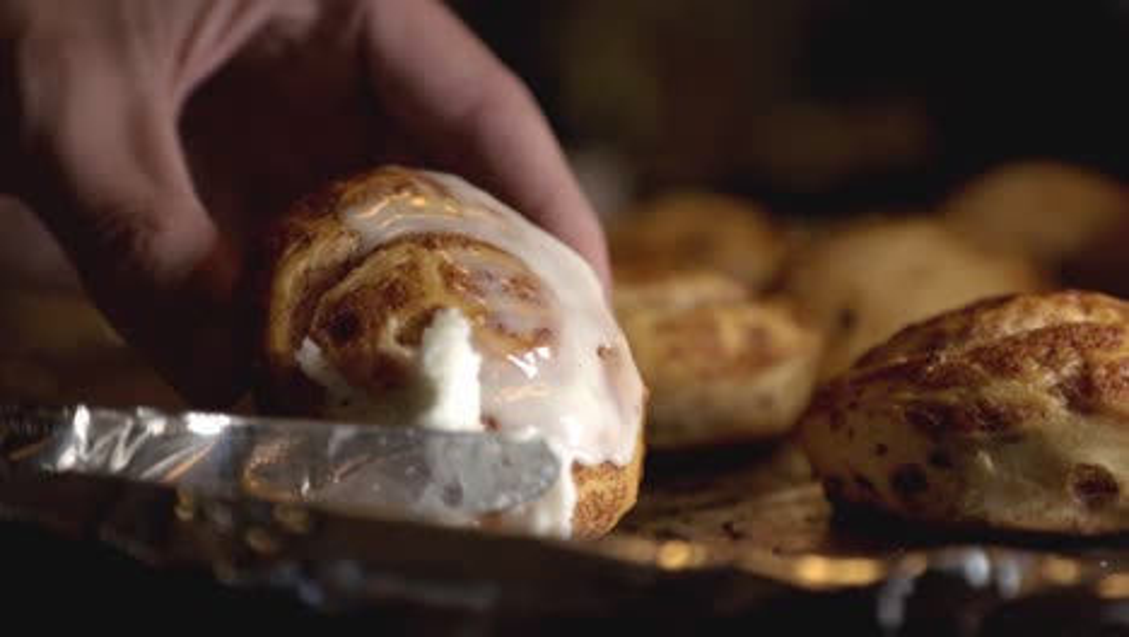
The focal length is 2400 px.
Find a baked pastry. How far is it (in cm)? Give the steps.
Position in the image: (457, 336)
Edge pixels: (278, 230), (640, 447)
Size in the image = sqrt((640 - 278)^2 + (447 - 230)^2) = 422 px
Physical size: about 7.5 cm
Distance from the camera = focal length * physical size / size in the image = 2400 * 7.5 / 422 = 42.7 cm
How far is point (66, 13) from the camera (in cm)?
51.9
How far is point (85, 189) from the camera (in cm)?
49.2
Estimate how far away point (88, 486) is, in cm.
38.7
